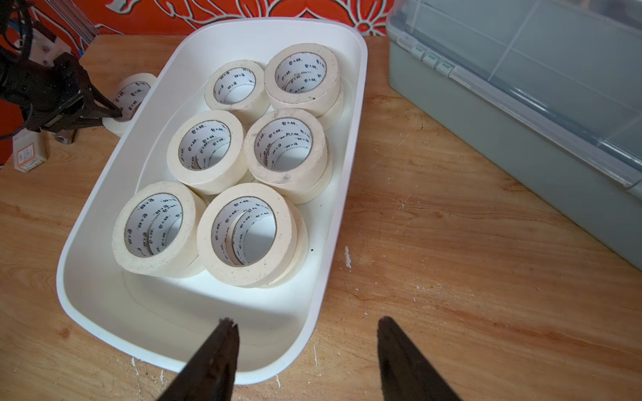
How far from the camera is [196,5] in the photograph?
1.672ft

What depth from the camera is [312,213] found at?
1.186 feet

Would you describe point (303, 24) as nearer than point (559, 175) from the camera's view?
No

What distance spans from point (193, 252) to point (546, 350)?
16.19 inches

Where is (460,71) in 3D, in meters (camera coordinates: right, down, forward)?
(0.159, -0.139, 0.288)

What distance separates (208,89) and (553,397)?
60.1cm

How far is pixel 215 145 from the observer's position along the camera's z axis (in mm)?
410

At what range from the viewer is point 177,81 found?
408 millimetres

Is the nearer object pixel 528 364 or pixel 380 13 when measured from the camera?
pixel 528 364

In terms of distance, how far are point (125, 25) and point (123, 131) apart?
0.35 metres

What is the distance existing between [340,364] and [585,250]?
318 millimetres

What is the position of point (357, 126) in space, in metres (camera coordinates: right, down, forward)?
(0.043, -0.086, 0.301)

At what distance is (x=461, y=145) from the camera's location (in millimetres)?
381

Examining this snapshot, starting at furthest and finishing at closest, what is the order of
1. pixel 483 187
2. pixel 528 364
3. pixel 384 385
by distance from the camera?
pixel 483 187, pixel 528 364, pixel 384 385

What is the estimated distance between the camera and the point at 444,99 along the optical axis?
33.9 centimetres

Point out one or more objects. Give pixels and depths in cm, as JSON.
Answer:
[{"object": "white storage box", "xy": [190, 320], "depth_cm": 31.3}, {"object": "small labelled block", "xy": [28, 156], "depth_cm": 44.4}, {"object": "translucent lid", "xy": [529, 111], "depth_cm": 25.9}]

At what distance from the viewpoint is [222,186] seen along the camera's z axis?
33.3 centimetres

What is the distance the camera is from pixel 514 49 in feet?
0.81
